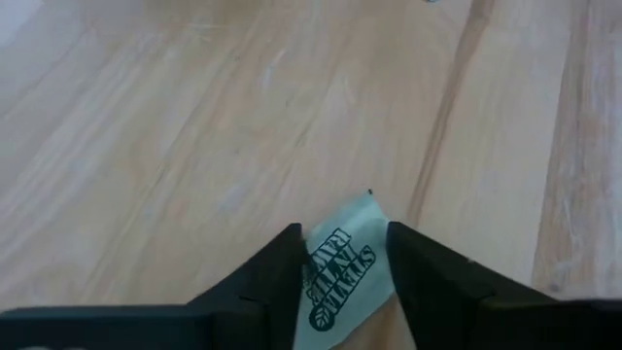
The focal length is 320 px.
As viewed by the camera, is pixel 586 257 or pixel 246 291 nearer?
pixel 246 291

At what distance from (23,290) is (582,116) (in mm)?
183

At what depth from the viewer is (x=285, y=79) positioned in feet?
0.36

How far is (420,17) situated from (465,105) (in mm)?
38

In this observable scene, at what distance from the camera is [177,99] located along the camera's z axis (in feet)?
0.36

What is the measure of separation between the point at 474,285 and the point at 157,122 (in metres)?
0.10

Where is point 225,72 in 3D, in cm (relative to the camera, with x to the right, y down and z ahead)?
(-3.1, -3.8, 11.2)

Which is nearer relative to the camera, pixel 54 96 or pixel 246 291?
pixel 246 291

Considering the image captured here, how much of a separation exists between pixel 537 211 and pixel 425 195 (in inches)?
1.33

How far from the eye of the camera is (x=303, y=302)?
0.286 feet

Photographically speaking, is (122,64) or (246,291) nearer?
(246,291)

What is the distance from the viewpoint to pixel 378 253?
0.296 ft

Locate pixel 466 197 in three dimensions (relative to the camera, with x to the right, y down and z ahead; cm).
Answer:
(4.7, 0.6, 9.6)

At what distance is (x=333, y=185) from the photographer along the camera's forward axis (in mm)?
99

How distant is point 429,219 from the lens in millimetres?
95

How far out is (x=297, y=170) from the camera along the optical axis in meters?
0.10

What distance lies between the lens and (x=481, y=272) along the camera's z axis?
0.223ft
